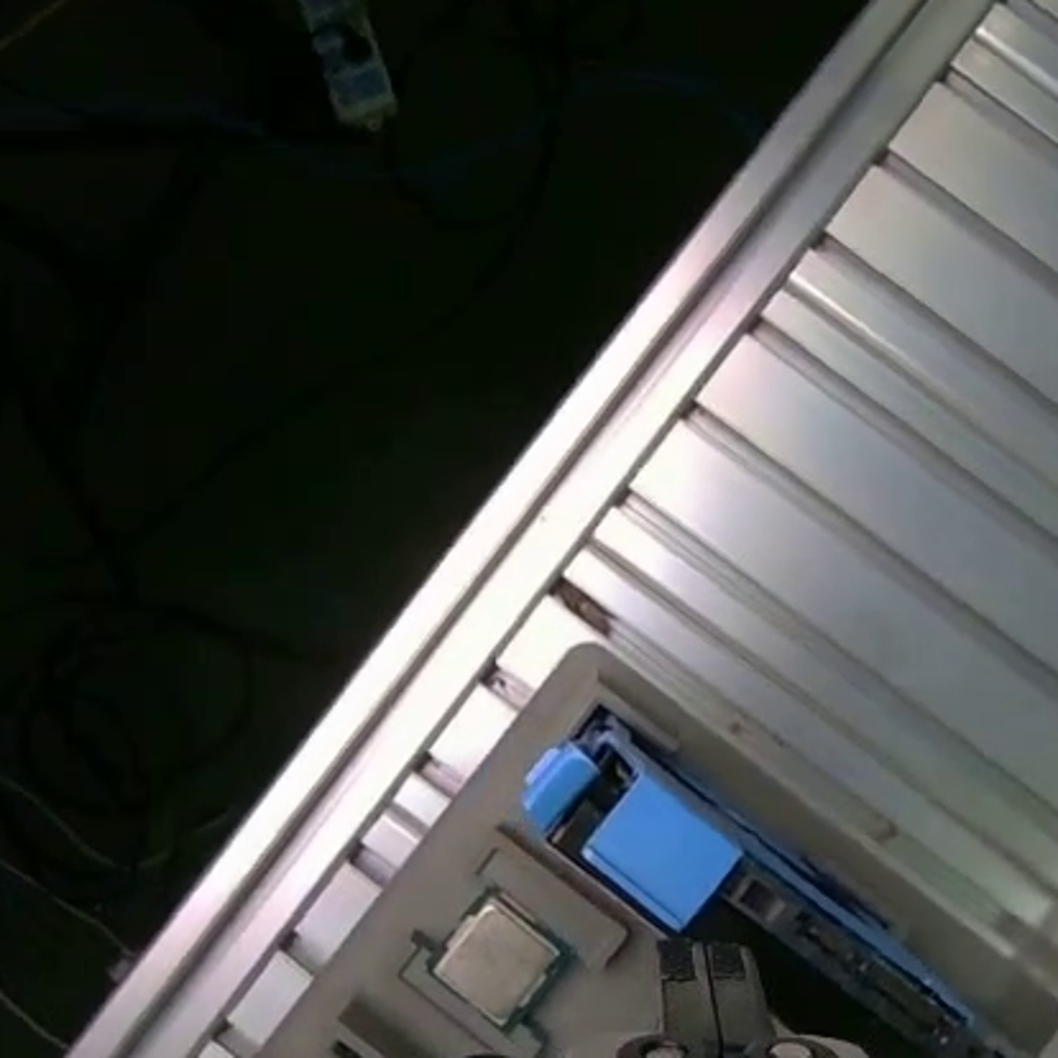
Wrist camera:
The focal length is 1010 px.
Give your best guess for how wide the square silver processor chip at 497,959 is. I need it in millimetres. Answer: 35 mm
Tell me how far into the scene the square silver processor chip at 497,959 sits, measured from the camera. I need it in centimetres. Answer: 34.1 cm
